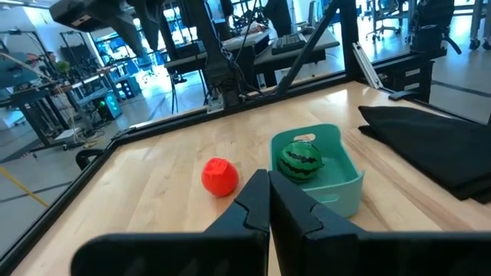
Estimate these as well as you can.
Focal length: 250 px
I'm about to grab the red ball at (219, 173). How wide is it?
5.7 cm.
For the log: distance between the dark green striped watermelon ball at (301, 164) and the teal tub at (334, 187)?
8.5 cm.
